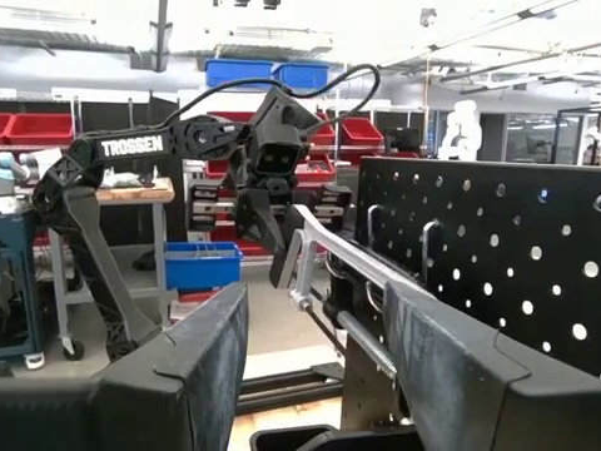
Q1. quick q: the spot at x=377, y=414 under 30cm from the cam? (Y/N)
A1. N.

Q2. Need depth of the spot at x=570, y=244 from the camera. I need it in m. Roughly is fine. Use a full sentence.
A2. From where the picture was taken, the spot at x=570, y=244 is about 0.19m away.

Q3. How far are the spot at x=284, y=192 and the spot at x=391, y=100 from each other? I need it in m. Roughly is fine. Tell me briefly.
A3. Straight-line distance, the spot at x=284, y=192 to the spot at x=391, y=100: 5.26m.

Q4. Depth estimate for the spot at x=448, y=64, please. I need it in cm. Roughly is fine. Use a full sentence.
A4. The spot at x=448, y=64 lies at roughly 513cm from the camera.

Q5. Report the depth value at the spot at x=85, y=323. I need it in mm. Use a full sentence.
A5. The depth of the spot at x=85, y=323 is 2607mm.

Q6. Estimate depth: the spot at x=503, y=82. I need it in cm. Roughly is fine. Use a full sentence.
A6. The spot at x=503, y=82 appears at a camera distance of 527cm.

